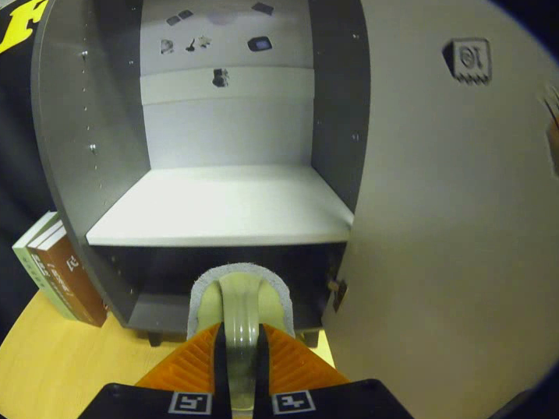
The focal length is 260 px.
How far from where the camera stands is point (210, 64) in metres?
0.415

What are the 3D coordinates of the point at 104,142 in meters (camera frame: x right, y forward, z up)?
(-0.259, 0.310, 0.123)

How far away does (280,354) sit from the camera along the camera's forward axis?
10.1 centimetres

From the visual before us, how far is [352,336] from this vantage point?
0.288m

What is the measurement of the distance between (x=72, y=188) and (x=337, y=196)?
37.6 centimetres

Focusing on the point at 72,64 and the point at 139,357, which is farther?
the point at 139,357

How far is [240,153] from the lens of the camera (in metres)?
0.521

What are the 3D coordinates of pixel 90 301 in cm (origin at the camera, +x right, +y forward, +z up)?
(-39.3, 39.9, -22.2)

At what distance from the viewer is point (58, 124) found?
19.5cm

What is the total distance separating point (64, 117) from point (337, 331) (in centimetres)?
49.5

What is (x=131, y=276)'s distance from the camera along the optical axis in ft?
1.248

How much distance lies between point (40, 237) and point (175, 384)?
0.492 m

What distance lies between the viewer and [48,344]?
0.311 metres

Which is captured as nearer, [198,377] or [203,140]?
[198,377]

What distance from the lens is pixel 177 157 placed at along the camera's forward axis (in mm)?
503

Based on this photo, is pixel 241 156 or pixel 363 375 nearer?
pixel 363 375

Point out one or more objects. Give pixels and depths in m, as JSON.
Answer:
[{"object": "shelf", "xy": [222, 207], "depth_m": 0.339}, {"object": "cabinet", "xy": [82, 125], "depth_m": 0.245}]

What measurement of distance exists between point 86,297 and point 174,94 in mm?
518
